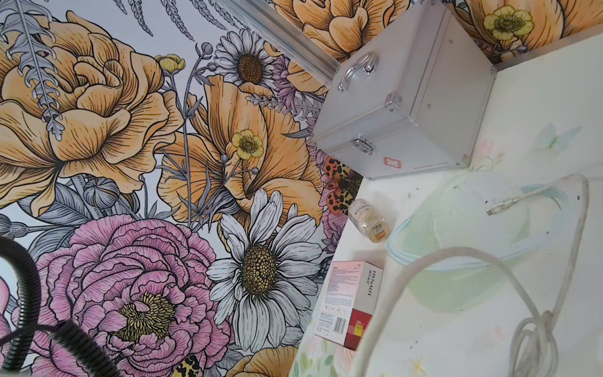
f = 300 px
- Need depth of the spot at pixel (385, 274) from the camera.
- 485 millimetres
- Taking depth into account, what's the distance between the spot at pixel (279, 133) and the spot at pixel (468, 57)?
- 392 millimetres
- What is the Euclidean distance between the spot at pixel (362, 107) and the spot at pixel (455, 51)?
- 146 millimetres
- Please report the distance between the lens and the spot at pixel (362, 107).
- 439 millimetres
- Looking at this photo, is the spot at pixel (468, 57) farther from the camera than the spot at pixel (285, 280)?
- no
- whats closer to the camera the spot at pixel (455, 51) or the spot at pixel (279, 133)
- the spot at pixel (455, 51)
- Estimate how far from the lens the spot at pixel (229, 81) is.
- 656 millimetres
